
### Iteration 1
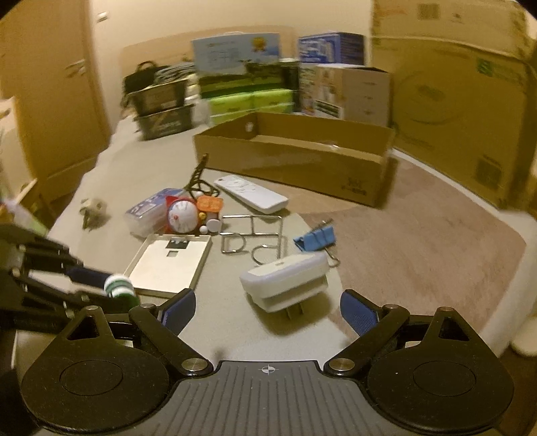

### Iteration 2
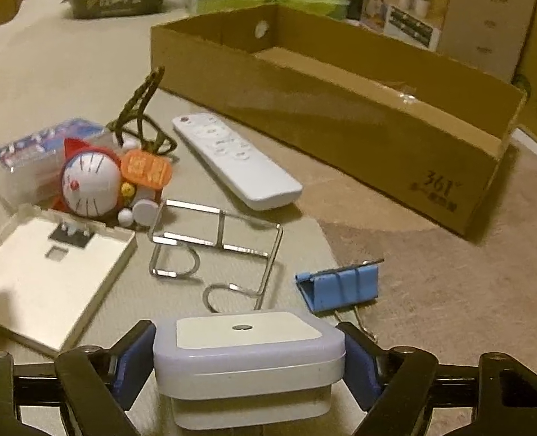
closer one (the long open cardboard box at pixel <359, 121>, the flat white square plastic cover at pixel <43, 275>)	the flat white square plastic cover
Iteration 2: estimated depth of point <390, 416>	0.07 m
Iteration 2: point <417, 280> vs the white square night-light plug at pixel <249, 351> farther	point <417, 280>
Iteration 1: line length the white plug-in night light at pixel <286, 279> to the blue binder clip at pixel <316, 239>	0.10 m
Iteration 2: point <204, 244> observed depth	0.25 m
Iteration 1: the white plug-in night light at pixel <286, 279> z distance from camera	0.17 m
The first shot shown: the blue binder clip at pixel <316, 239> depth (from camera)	0.27 m
